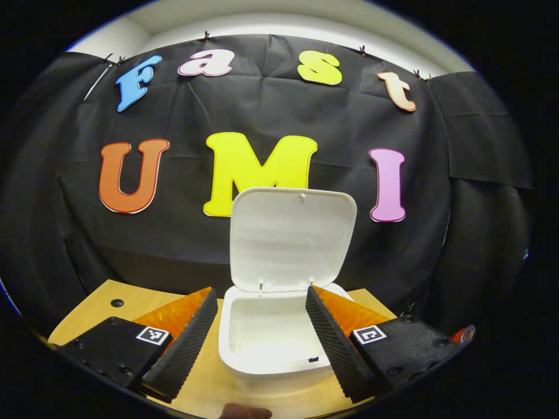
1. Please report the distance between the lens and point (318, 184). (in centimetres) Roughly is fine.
I'd estimate 60 cm.
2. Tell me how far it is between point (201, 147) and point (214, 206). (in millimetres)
approx 226 mm
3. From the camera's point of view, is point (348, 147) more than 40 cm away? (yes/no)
Yes
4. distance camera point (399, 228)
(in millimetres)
It's roughly 676 mm from the lens.
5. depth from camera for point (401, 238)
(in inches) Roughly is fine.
Close to 27 in.
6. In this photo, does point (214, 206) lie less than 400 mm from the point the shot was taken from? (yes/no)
No
